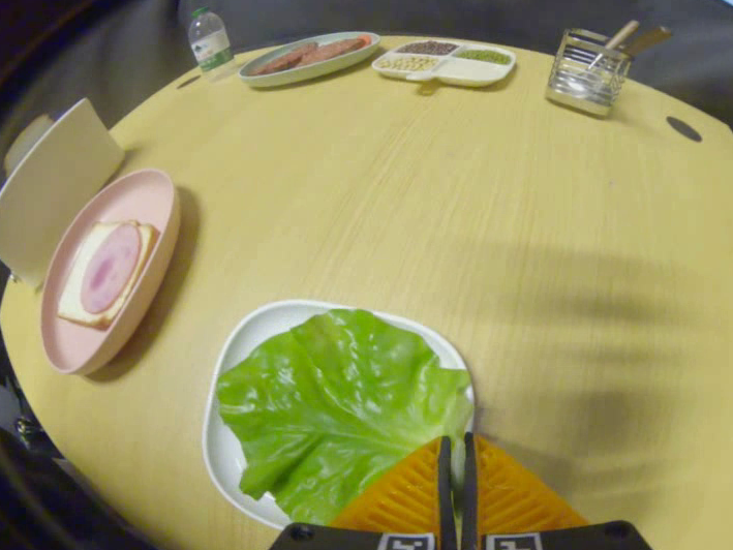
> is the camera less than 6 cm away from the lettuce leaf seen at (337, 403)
No
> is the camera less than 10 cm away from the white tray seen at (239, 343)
No
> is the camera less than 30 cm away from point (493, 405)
Yes
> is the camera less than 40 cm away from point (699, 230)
Yes
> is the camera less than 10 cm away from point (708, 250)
No
